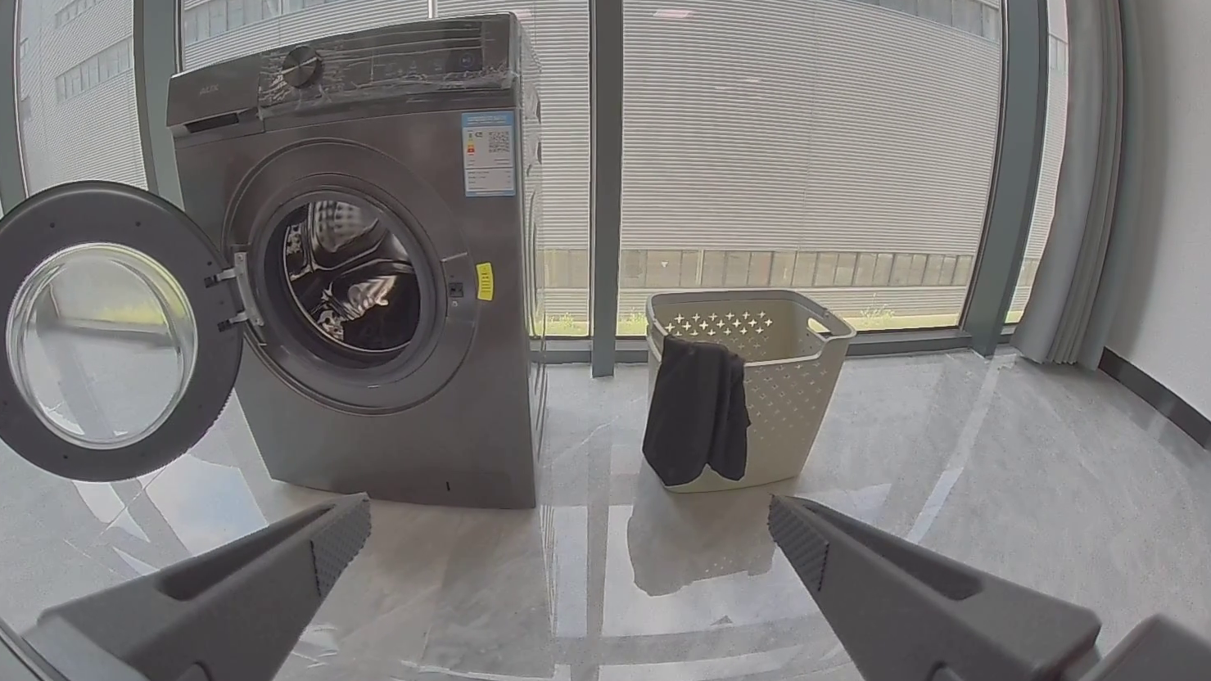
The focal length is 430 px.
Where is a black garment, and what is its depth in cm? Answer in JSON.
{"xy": [693, 407], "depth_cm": 66.4}
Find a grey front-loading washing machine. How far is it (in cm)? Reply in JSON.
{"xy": [368, 254], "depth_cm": 69.1}
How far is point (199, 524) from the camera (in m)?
0.644
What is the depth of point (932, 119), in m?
1.062
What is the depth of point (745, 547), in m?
0.657
